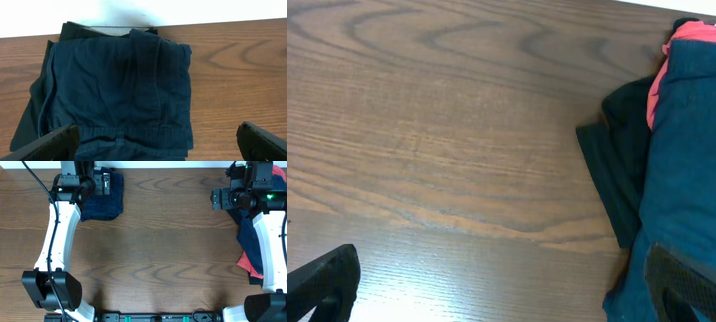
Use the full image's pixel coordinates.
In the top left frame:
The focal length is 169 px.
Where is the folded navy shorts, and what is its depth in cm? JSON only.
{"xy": [121, 92], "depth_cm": 28.4}
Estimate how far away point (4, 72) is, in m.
0.37
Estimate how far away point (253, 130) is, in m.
0.08
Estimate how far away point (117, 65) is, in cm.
28.6
